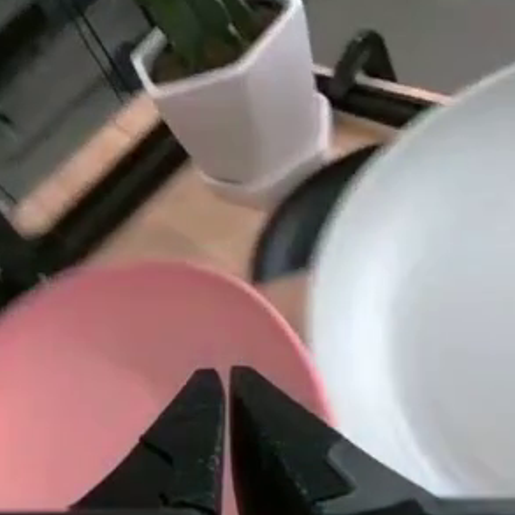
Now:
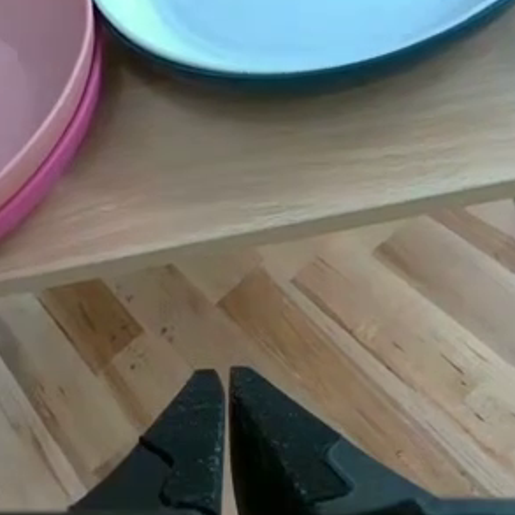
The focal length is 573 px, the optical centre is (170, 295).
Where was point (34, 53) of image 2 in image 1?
hidden
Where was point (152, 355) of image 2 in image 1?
out of view
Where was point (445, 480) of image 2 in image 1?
out of view
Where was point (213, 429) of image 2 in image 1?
on the gripper
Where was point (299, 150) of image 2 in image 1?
out of view
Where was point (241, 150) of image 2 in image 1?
out of view
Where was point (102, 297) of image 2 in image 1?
out of view
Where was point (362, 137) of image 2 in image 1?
out of view
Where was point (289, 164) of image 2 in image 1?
out of view
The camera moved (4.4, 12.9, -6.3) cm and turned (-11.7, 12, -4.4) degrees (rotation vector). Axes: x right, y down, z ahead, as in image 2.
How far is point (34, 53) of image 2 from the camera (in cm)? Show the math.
Match in image 1: hidden, so can't triangulate
Estimated depth ≈ 26.6 cm
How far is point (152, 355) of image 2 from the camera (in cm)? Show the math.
Match in image 1: out of view, so can't triangulate
Estimated depth ≈ 36.6 cm
